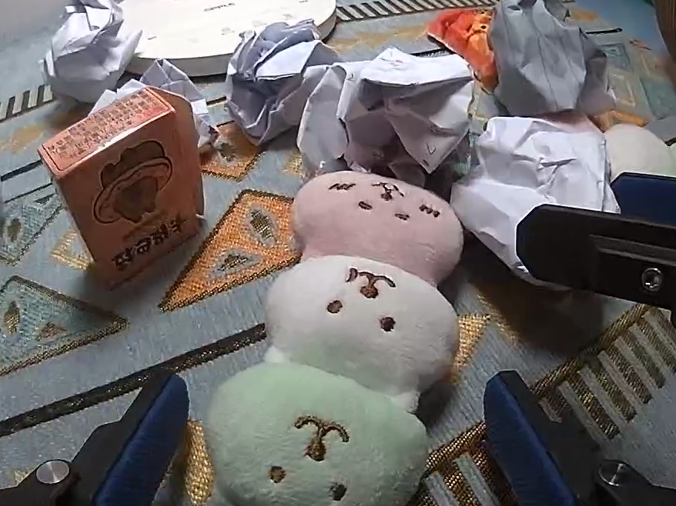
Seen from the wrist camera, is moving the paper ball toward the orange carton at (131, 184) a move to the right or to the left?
left
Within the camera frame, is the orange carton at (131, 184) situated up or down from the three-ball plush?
up
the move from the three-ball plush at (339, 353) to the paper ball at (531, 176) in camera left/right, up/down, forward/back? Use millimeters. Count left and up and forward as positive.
-59, 47, 25
